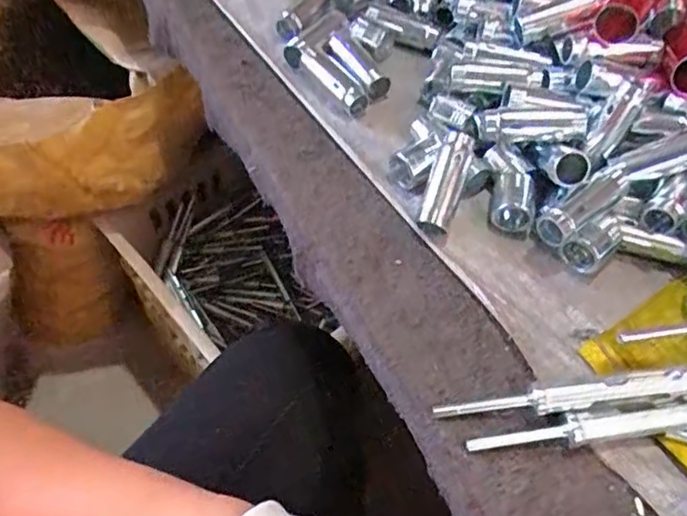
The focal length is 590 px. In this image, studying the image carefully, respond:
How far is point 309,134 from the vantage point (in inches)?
18.42

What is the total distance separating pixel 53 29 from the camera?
829mm

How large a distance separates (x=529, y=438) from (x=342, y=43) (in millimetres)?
356

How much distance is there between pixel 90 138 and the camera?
67.2 centimetres

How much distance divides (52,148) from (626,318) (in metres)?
0.60

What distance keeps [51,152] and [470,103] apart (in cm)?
46.9

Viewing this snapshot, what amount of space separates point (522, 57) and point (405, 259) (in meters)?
0.20

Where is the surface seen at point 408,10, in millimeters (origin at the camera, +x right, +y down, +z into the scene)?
(62, -236, 560)

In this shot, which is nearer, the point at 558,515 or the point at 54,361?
the point at 558,515

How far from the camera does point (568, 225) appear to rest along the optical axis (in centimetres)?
37.9

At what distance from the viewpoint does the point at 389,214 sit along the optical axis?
16.71 inches

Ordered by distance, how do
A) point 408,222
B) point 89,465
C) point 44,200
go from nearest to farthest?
point 89,465
point 408,222
point 44,200

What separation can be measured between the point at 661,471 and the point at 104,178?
0.63m

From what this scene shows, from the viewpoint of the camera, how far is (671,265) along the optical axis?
0.41 m

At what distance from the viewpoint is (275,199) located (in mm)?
448

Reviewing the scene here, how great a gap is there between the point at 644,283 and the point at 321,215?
0.23 meters

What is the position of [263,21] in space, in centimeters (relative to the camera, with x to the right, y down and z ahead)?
(-7.2, -21.4, 52.9)

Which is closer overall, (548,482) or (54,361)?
(548,482)

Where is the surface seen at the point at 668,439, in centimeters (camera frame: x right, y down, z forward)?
(18.4, 10.3, 33.3)

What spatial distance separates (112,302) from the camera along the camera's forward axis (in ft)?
3.16

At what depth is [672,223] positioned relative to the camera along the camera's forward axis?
0.39 metres

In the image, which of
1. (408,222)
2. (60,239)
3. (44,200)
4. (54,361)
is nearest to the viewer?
(408,222)
